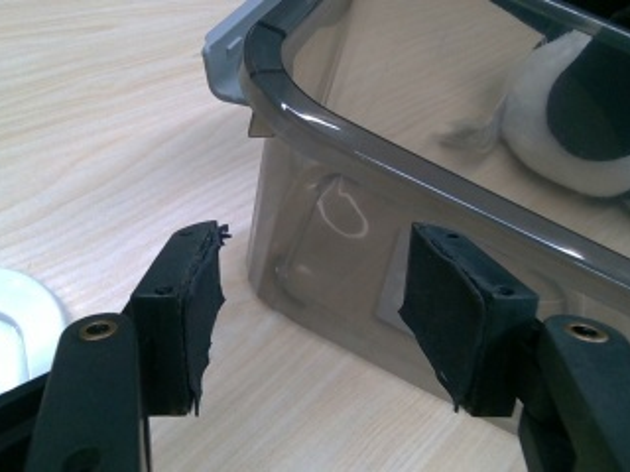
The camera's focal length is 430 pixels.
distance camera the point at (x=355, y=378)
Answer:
Looks like 21.0cm.
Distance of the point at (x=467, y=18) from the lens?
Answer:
I'd say 27.4cm.
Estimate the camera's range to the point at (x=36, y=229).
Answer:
It's 20.4cm away.
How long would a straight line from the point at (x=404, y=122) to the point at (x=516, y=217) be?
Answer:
Roughly 24.1cm in a straight line.
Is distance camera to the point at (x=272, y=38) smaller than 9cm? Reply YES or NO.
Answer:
NO.
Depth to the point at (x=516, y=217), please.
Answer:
Somewhere near 11.2cm.
